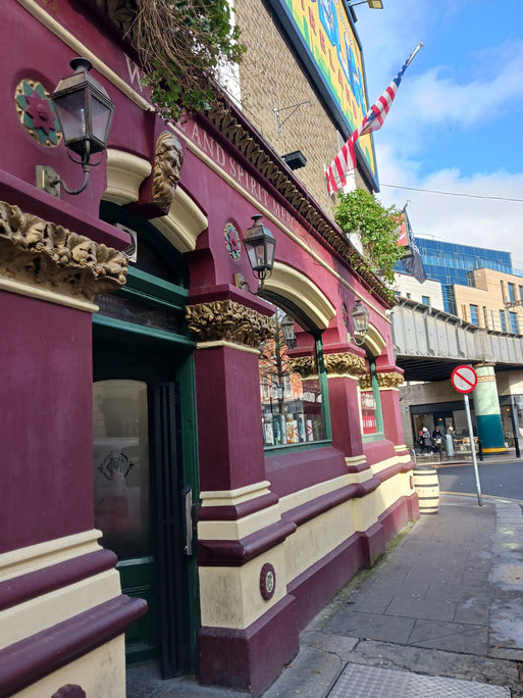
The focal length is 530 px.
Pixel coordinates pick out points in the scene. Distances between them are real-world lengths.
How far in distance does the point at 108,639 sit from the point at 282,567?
7.81 feet

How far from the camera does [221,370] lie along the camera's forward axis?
14.3 feet

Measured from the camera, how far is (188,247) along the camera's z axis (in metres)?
4.31

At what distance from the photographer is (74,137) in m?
2.62

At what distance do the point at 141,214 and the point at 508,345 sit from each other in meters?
26.3

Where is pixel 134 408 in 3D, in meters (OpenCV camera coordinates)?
(-1.06, 0.50, 4.43)

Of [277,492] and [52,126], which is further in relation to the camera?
[277,492]

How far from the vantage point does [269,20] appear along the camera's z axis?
25.7ft

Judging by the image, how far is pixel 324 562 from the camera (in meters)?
6.06

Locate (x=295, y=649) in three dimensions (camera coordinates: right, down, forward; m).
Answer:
(0.29, 2.55, 4.55)

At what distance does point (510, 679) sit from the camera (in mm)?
3926

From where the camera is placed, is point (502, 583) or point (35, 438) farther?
point (502, 583)

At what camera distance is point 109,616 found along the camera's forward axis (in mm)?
2592

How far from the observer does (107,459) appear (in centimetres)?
432

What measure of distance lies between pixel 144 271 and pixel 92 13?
164 cm

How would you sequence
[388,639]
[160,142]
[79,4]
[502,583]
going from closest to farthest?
[79,4], [160,142], [388,639], [502,583]

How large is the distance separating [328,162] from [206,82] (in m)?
6.88

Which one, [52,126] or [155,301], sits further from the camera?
[155,301]

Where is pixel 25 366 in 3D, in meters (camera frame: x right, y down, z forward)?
(-1.08, 0.08, 2.44)

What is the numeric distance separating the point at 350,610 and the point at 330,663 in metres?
1.38

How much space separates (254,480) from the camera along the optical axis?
4.60 meters

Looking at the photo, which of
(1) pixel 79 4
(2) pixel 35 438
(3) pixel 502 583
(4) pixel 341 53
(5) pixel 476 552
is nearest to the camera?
(2) pixel 35 438

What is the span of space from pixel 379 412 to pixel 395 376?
90 cm
